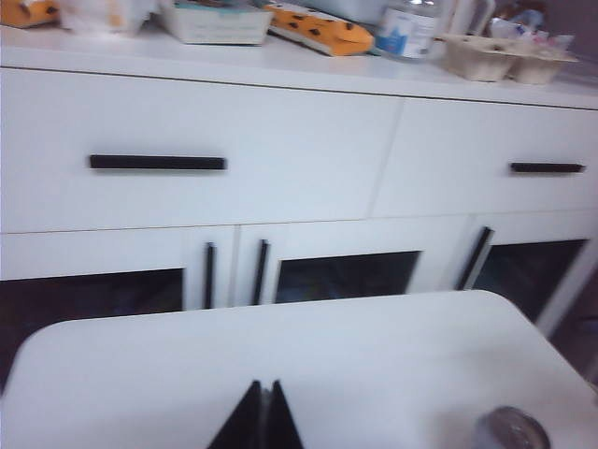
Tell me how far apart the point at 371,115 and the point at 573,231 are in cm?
54.5

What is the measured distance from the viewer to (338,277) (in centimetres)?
71.2

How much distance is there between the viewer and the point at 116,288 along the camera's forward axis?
1.941 feet

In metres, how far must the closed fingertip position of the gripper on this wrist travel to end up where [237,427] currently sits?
0.015

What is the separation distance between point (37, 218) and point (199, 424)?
30.1 centimetres

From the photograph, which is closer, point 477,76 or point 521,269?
point 477,76

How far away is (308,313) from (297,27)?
41.0 cm

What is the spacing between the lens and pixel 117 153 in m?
0.485

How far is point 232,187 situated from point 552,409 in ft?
1.657

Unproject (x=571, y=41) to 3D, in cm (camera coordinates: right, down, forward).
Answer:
(57.3, -39.8, 92.0)

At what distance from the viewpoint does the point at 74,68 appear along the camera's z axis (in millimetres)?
425

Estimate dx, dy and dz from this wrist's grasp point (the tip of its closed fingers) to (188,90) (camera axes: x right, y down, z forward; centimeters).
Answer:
(-12.2, -18.7, 37.5)

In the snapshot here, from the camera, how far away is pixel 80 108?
1.468 feet

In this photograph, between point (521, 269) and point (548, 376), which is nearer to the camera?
point (548, 376)

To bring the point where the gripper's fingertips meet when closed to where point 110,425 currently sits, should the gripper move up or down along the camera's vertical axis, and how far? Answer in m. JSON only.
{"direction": "down", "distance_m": 0.169}

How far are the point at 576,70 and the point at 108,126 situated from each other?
846 mm

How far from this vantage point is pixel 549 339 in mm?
1062

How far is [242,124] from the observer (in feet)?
1.673

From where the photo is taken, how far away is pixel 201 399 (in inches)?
19.03

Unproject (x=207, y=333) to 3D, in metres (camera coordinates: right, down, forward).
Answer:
(-0.132, 0.144, 0.566)

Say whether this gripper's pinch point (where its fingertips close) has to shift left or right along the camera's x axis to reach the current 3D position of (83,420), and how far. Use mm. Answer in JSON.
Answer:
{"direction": "left", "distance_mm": 222}

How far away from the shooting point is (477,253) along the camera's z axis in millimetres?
771

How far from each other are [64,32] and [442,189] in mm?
542

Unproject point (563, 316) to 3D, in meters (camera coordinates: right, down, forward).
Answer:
(0.616, 0.218, 1.022)
